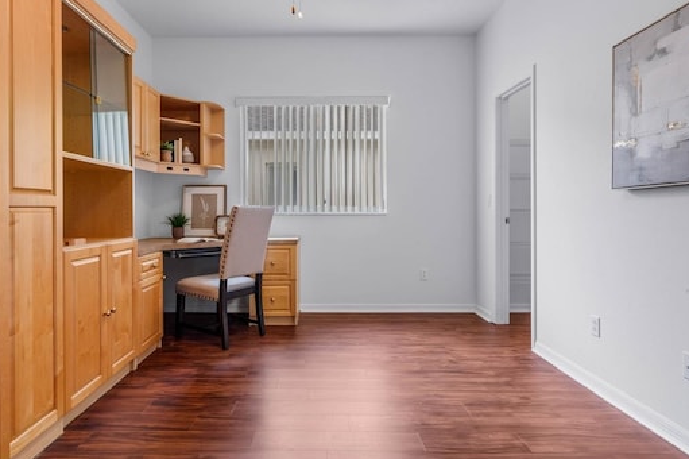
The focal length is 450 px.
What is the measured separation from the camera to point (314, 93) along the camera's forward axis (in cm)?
437

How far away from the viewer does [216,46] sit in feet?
14.1

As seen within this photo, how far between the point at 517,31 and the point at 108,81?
9.76 feet

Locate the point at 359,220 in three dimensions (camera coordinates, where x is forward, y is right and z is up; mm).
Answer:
(4484, 139, 91)

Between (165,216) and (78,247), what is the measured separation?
2.34m

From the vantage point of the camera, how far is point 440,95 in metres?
4.47

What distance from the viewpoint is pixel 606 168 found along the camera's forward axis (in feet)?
8.16

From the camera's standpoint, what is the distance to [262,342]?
3.46 m

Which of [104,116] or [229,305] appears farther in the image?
[229,305]

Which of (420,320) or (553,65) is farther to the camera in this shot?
(420,320)

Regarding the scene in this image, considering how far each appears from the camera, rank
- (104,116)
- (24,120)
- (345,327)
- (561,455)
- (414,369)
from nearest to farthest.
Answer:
(24,120), (561,455), (104,116), (414,369), (345,327)

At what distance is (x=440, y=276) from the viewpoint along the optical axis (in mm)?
4535

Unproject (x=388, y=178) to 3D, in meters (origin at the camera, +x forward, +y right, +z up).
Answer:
(4.49, 0.43, 0.51)

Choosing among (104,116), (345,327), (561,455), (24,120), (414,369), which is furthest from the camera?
(345,327)

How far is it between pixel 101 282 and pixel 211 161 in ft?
7.15

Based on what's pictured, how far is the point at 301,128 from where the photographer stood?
4.37 m

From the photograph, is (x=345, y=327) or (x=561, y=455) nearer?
(x=561, y=455)

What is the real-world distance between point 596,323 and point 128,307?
2.70 m

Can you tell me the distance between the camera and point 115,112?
258 cm

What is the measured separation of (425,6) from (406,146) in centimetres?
129

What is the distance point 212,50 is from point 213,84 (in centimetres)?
33

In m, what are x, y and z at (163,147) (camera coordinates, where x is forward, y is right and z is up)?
(3.92, -1.63, 0.74)

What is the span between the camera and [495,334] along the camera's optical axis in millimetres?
3772
